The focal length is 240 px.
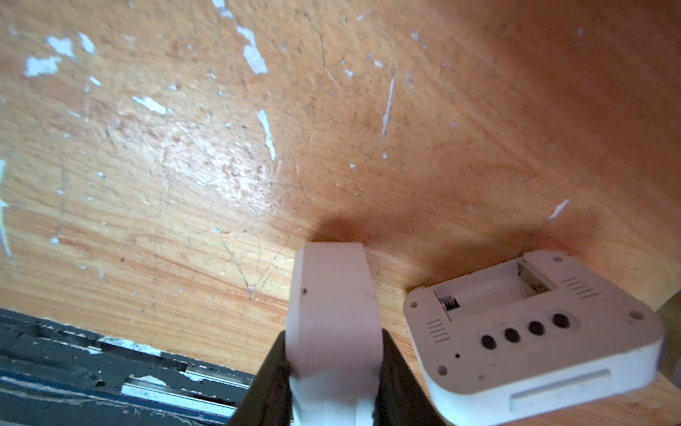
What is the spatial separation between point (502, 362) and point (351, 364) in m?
0.067

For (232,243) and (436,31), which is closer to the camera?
(436,31)

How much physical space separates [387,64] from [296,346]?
101 millimetres

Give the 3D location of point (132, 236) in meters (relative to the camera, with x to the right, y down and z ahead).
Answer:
(-0.100, 0.014, 0.119)

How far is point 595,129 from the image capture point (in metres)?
0.109

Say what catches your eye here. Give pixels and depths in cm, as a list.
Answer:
- white digital clock (511, 362): 9.5 cm

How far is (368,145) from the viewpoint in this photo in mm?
107

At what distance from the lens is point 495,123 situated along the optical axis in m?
0.106

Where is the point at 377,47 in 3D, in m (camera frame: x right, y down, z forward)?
(0.017, -0.057, 0.092)

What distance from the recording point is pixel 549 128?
0.108 m

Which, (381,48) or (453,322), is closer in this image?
(381,48)

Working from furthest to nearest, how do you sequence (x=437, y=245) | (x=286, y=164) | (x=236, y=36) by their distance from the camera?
(x=437, y=245) → (x=286, y=164) → (x=236, y=36)

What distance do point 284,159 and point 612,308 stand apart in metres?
0.148

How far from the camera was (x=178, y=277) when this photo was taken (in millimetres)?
131

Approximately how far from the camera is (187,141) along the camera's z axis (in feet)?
0.334

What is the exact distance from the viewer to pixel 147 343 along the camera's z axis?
15.1cm

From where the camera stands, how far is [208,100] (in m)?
0.096
